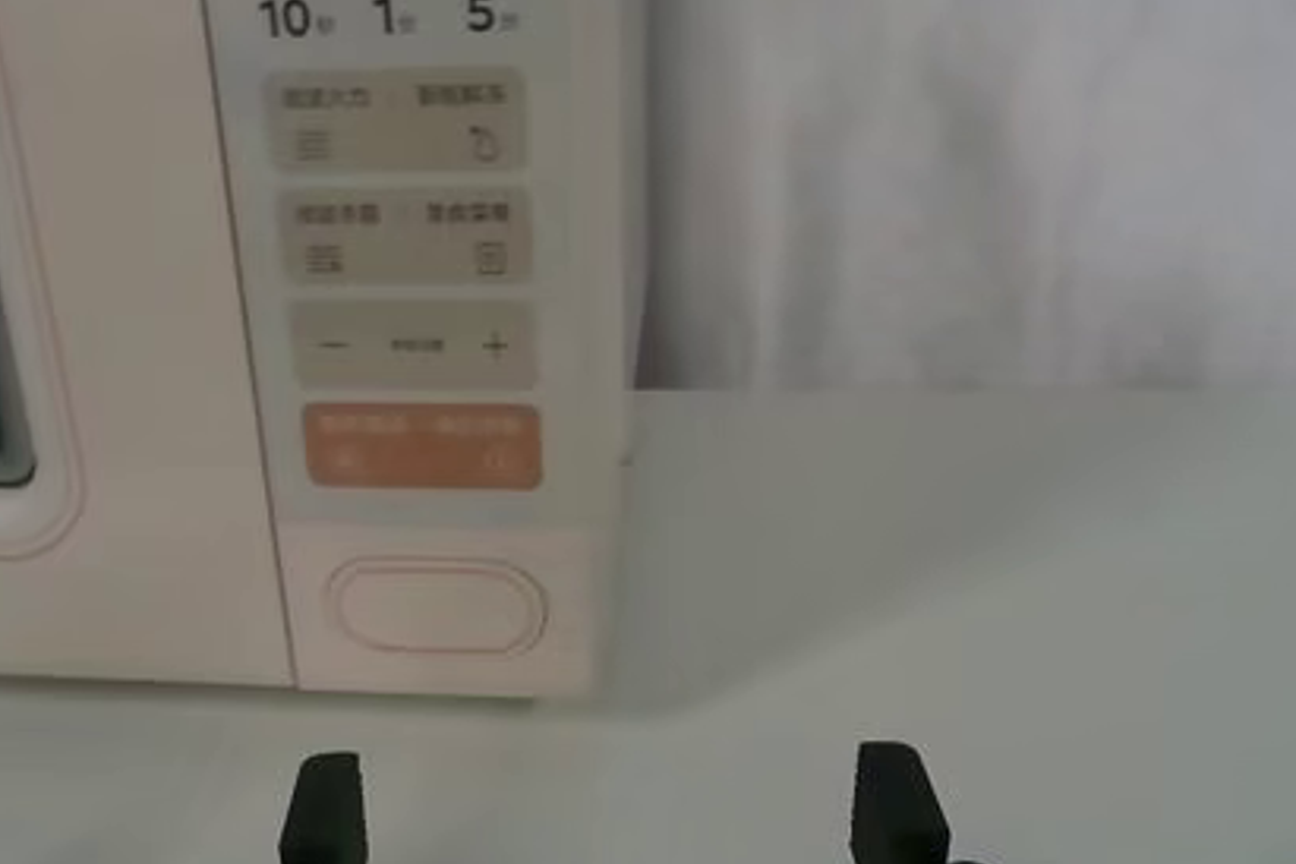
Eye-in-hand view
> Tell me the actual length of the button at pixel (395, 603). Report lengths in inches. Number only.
2.2
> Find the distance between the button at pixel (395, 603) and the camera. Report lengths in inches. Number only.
12.6
